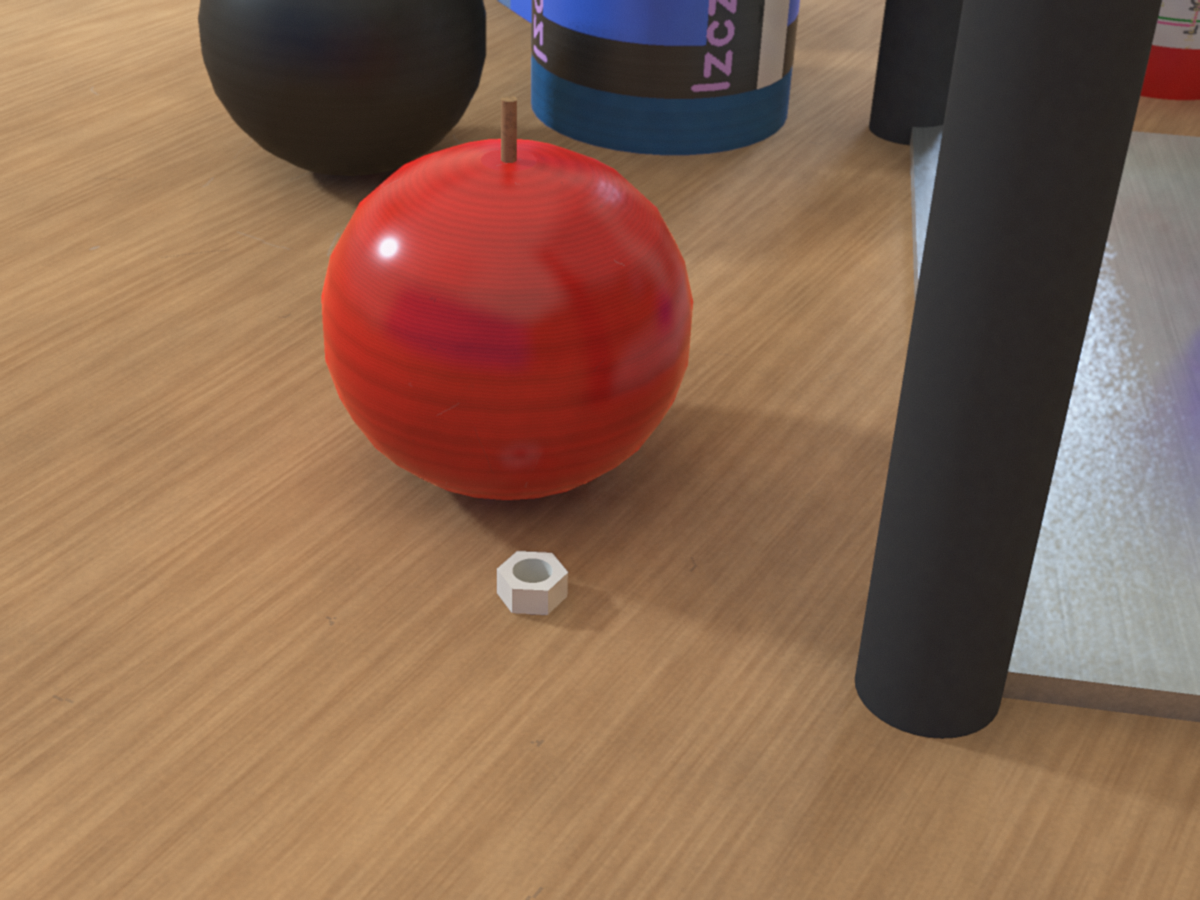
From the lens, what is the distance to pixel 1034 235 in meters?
0.184

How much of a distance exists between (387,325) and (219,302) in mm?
100

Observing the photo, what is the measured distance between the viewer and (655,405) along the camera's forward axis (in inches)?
10.08

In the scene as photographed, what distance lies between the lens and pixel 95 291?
1.088ft

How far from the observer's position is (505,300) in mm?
237

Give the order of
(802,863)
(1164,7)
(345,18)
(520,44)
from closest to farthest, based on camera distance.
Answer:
(802,863) → (345,18) → (1164,7) → (520,44)

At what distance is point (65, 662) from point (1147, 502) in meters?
0.177

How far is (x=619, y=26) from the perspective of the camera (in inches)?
15.23

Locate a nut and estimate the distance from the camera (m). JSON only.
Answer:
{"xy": [532, 583], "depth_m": 0.246}

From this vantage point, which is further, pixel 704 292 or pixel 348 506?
pixel 704 292

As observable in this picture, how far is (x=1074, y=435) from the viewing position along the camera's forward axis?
0.944 feet

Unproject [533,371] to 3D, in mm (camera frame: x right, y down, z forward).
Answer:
(-10, -12, 239)

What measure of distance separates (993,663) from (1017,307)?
5.7 centimetres

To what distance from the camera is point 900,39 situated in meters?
0.402

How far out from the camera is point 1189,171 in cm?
39.3

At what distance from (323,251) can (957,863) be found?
0.204m

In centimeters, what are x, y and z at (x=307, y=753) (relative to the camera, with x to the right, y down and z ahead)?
(-4.1, 4.2, 22.1)
